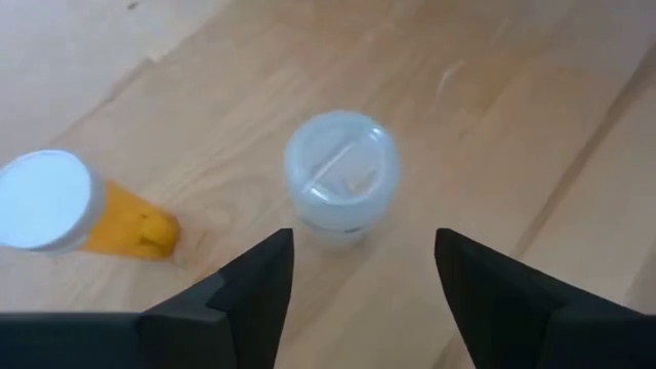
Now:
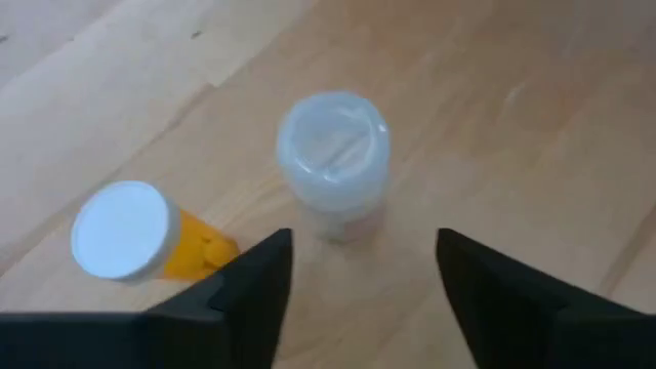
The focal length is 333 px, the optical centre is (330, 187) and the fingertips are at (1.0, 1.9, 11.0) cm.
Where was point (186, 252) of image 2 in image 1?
[115, 227]
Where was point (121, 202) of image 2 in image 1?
[39, 172]
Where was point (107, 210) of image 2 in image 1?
[22, 180]
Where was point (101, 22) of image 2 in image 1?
out of view
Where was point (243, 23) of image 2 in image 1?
out of view
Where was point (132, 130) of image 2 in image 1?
[62, 105]
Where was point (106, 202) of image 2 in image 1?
[22, 170]
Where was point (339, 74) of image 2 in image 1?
[285, 53]
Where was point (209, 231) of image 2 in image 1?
[144, 206]
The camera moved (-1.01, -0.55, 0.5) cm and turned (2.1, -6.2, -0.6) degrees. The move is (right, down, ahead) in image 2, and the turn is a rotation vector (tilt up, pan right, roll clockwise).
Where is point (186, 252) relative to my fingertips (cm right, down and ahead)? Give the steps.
In image 1: (115, 227)
Lens distortion: small
Corrected for the turn = (115, 227) rotated by (-2.1, 6.2, 0.6) degrees = (162, 235)
Shift in x = 162 - 186 = -24 px
Pixels from centre = 162 - 330 = -168 px
Depth = (focal length · move right - pixels from centre · move ahead) / shift = (333 · (-1.01) - (-168) · 0.5) / (-24) = (-336.33 - (-84)) / (-24) = -252.33 / (-24) = 10.5 cm
Right of the camera = (x - centre x) · depth / focal length = (186 - 330) · 10.5 / 333 = -4.5 cm
Down from the camera = (y - centre y) · depth / focal length = (252 - 187) · 10.5 / 333 = 2.0 cm
From the fingertips = (right, down, depth) - fingertips = (-4.5, 2.0, 10.5) - (1.0, 1.9, 11.0) = (-5.5, 0.1, -0.5) cm
Would closing now pinch that exact spot? no
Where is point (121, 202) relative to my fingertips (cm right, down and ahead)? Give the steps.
In image 1: (39, 172)
Lens distortion: small
Corrected for the turn = (39, 172) rotated by (-2.1, 6.2, 0.6) degrees = (98, 182)
Shift in x = 98 - 121 = -23 px
Pixels from centre = 98 - 330 = -232 px
Depth = (focal length · move right - pixels from centre · move ahead) / shift = (333 · (-1.01) - (-232) · 0.5) / (-23) = (-336.33 - (-116)) / (-23) = -220.33 / (-23) = 9.6 cm
Right of the camera = (x - centre x) · depth / focal length = (121 - 330) · 9.6 / 333 = -6.0 cm
Down from the camera = (y - centre y) · depth / focal length = (202 - 187) · 9.6 / 333 = 0.4 cm
From the fingertips = (right, down, depth) - fingertips = (-6.0, 0.4, 9.6) - (1.0, 1.9, 11.0) = (-7.0, -1.5, -1.4) cm
Would closing now pinch that exact spot? no
